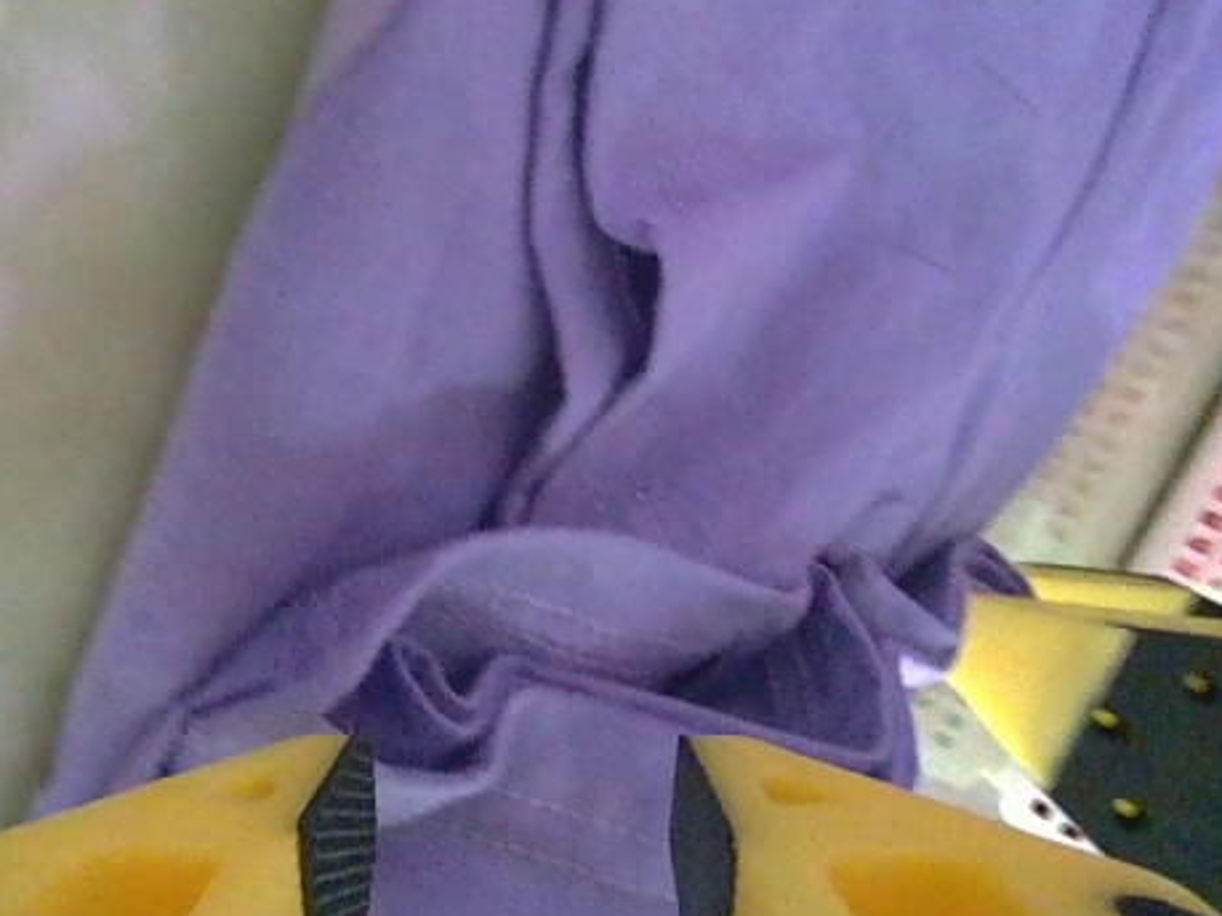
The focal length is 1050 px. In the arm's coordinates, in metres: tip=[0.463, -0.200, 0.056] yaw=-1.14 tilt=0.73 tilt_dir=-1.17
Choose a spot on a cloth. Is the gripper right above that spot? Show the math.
Cloth: at (776, 155)
Spot straight below the gripper: (358, 577)
Offset right in the picture ≈ 0.069 m
Offset up in the picture ≈ 0.031 m
Picture right, in the arm's axes = (cos(yaw), sin(yaw)) = (cos(-1.14), sin(-1.14)) = (0.418, -0.909)
Picture up, in the arm's axes = (-sin(yaw), cos(yaw)) = (0.909, 0.418)
Move = offset right × picture right + offset up × picture up = 0.069 × (0.418, -0.909) + 0.031 × (0.909, 0.418) = (0.057, -0.050) m
New position = tip + move = (0.463, -0.200) + (0.057, -0.050) = (0.520, -0.250) m
Length of the move = √(0.057² + (-0.050)²) = 0.076 m
Lined up (within 0.02 m)? 0.076 ≥ 0.02, so no
